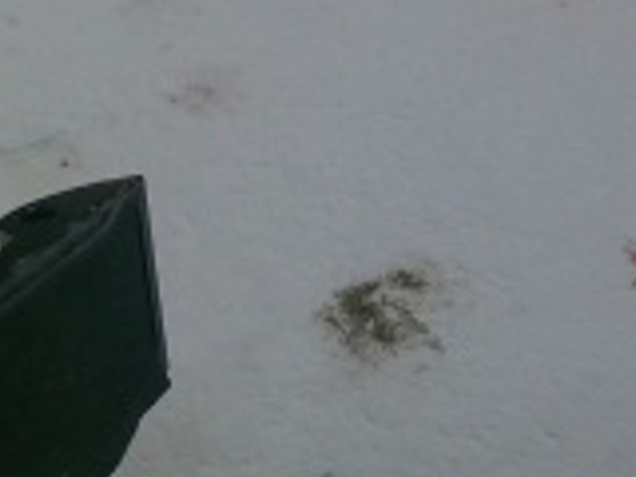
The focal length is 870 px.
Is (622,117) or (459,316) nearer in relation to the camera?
(459,316)

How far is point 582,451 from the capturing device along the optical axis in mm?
152

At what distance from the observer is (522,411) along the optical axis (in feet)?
0.517

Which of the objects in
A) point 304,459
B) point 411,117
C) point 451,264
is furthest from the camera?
point 411,117

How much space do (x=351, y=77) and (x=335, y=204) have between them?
42mm

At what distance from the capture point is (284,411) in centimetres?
15.9

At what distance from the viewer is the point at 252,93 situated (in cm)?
21.2

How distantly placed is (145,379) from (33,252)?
0.024 meters

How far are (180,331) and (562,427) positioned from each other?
2.86 inches

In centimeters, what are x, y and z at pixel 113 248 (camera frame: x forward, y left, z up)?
(9.0, 1.9, -0.1)

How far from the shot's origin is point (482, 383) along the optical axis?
161 mm

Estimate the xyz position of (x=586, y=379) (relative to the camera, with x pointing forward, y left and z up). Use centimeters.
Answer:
(16.1, -5.1, -2.7)

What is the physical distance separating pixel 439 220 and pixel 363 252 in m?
0.018

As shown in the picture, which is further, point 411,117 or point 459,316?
point 411,117

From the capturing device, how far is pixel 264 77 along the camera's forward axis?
0.706 ft

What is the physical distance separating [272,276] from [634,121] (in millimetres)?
99

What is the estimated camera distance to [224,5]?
0.766ft

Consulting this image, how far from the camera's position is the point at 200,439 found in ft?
0.512

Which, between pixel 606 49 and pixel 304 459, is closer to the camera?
pixel 304 459

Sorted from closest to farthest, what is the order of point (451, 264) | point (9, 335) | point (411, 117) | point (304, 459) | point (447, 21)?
point (9, 335), point (304, 459), point (451, 264), point (411, 117), point (447, 21)

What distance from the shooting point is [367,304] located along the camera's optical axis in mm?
173

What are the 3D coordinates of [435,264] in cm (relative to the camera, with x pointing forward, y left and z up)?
(17.9, -2.5, -0.5)

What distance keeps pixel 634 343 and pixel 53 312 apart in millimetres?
121
